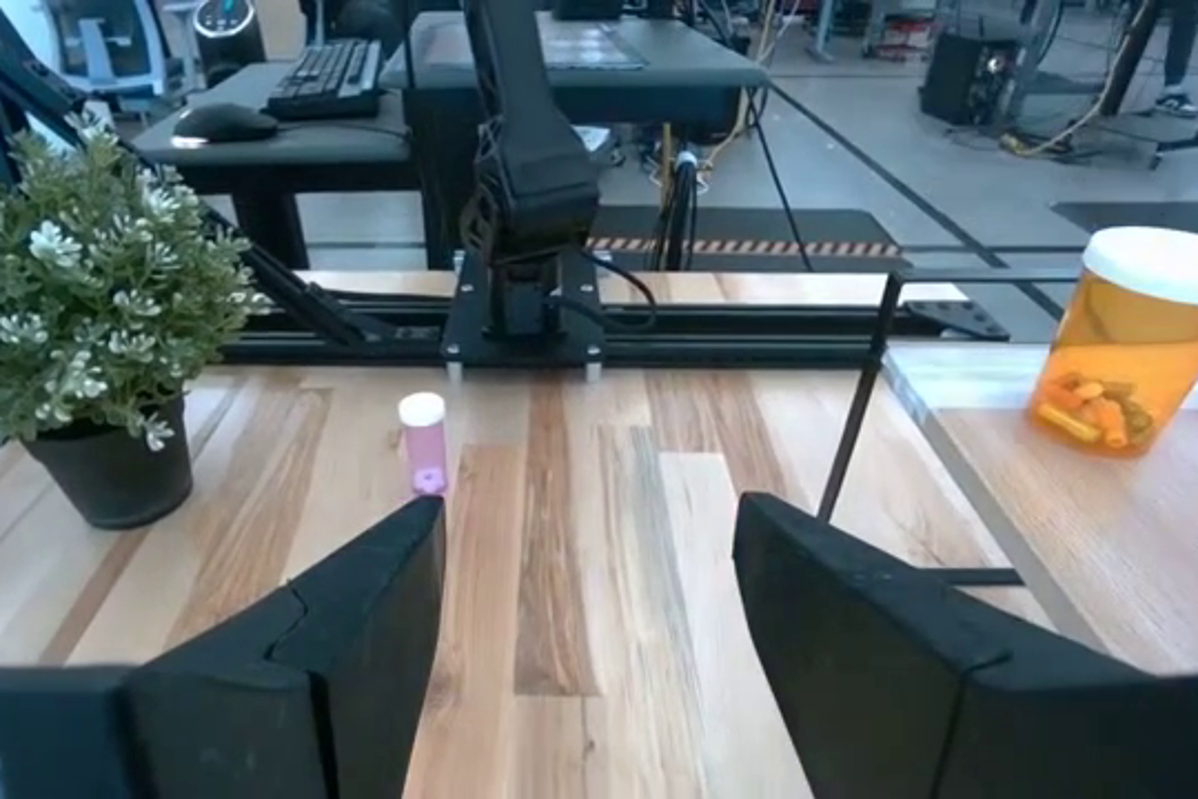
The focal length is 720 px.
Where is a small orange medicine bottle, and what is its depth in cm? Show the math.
Pixel: (1134, 347)
Edges: (1097, 451), (1177, 232)
Span in the image = sqrt((1177 - 1097)^2 + (451 - 232)^2) = 233 px
Actual span: about 7.4 cm
Depth = focal length * actual span / span in the image = 720 * 7.4 / 233 = 22.9 cm
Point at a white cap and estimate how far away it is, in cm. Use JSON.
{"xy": [1161, 263], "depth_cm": 21.7}
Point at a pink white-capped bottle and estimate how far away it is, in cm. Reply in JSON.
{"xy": [420, 407], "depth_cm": 42.3}
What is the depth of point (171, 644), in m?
0.359
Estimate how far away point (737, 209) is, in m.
3.172
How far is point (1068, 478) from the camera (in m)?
0.236
